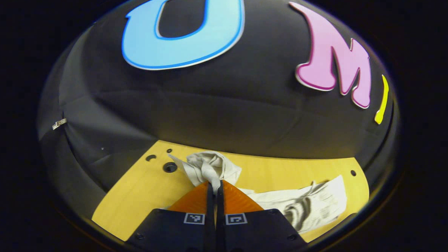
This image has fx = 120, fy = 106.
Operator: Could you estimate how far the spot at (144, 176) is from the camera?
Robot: Close to 295 mm.
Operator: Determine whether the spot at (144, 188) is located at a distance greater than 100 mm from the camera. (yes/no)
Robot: Yes
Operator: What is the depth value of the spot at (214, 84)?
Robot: Estimated at 245 mm.
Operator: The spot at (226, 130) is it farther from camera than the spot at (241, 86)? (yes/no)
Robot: Yes
